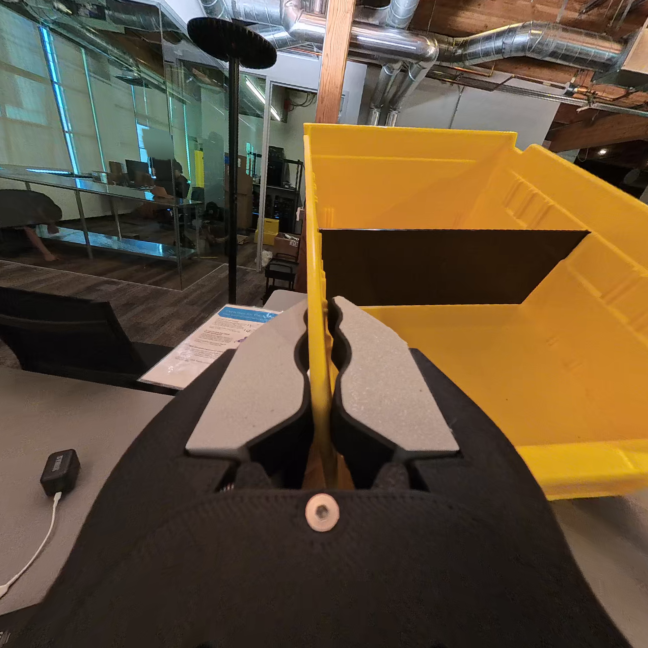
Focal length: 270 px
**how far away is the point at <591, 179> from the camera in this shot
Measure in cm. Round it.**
20 cm.

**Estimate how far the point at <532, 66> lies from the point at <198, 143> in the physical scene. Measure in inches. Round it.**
177 in.

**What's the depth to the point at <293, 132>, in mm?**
4620 mm.

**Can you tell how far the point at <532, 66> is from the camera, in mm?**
3083 mm.

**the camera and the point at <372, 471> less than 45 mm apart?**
Nope.

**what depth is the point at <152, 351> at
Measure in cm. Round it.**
116 cm.

